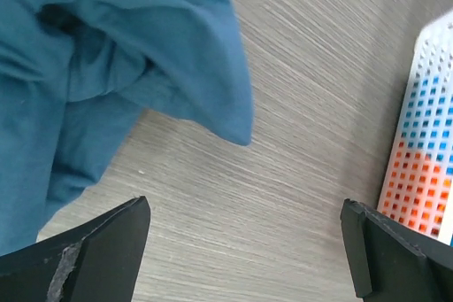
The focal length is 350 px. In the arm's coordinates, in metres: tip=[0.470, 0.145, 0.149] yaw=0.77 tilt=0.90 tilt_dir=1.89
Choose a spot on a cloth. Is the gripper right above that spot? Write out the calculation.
Cloth: pixel (83, 42)
Spot straight below the gripper: (166, 177)
Error right in the picture ≈ -0.056 m
Error up in the picture ≈ 0.081 m
Picture right, in the arm's axes = (cos(yaw), sin(yaw)) = (cos(0.77), sin(0.77)) = (0.718, 0.696)
Picture up, in the arm's axes = (-sin(yaw), cos(yaw)) = (-0.696, 0.718)
Move = error right * picture right + error up * picture up = -0.056 * (0.718, 0.696) + 0.081 * (-0.696, 0.718) = (-0.097, 0.019) m
Goal = tip + move = (0.470, 0.145) + (-0.097, 0.019) = (0.373, 0.164) m
Length of the move = sqrt((-0.097)^2 + 0.019^2) = 0.099 m
Lined up (within 0.02 m)? 0.099 >= 0.02, so no
